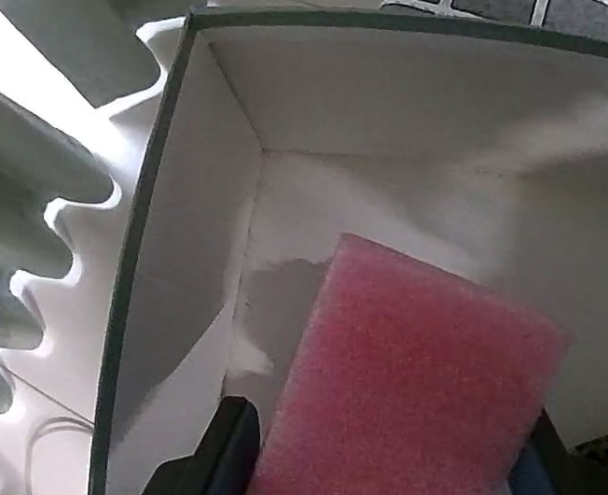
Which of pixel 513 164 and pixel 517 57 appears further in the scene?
pixel 513 164

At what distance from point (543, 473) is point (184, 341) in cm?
11.8

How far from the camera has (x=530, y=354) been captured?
92mm

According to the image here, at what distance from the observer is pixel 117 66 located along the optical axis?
829 mm

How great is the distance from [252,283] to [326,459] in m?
0.14

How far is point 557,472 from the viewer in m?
0.08

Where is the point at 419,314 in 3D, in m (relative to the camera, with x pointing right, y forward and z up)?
(0.019, 0.093, -0.011)

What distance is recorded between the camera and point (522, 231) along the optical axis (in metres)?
0.21

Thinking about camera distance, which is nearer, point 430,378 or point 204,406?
point 430,378

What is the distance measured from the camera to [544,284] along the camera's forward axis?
20.7cm

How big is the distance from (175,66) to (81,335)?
2.567 ft

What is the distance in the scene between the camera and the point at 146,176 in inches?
5.54

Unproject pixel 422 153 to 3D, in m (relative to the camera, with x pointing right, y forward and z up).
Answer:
(0.045, 0.216, 0.036)

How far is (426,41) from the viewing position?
14.3cm

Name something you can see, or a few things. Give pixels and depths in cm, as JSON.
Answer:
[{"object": "white box", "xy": [170, 152], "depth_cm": 14.7}, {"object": "pink sponge", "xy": [393, 423], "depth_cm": 9.4}]

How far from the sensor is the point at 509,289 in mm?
209

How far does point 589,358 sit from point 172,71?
0.18 metres

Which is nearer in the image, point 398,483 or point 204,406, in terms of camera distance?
point 398,483
